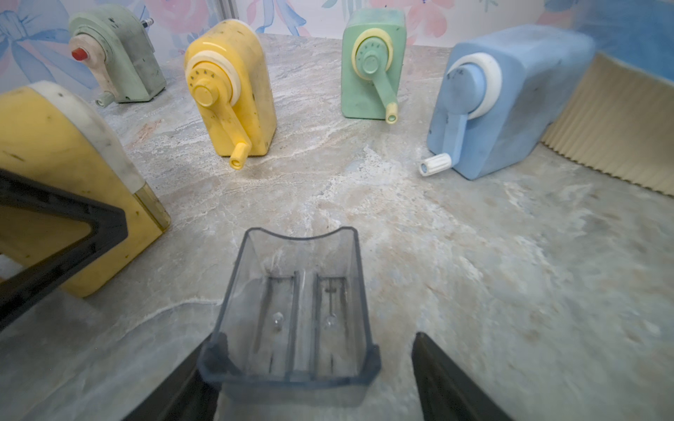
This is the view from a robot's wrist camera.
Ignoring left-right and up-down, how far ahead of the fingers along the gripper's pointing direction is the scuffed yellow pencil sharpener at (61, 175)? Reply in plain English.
Measured along the approach axis, the fingertips are short of the scuffed yellow pencil sharpener at (61, 175) by 3.8 centimetres.
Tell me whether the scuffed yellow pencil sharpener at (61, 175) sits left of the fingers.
yes
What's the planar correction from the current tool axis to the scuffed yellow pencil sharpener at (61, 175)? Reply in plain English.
The sideways and vertical offset from the gripper's axis to the scuffed yellow pencil sharpener at (61, 175) is 11.8 centimetres left and 5.4 centimetres up.
